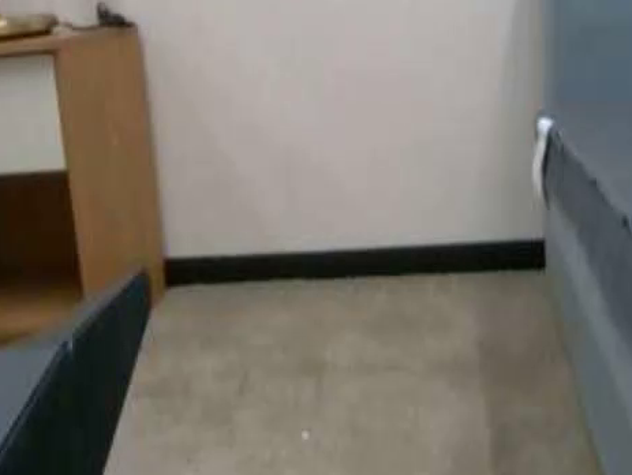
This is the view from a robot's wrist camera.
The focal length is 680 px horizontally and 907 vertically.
The actual distance between pixel x=531, y=68 and pixel x=212, y=47 is close to 0.6 m.
Of pixel x=265, y=455 and pixel x=531, y=68, the more distant from the viewpoint is pixel x=531, y=68.
As far as I can tell, pixel x=373, y=197 is 1.4 m from the camera.
Looking through the camera, pixel x=212, y=47 is about 1.4 m away.
Of pixel x=366, y=6 and pixel x=336, y=362, the lower depth value goes to pixel x=336, y=362.
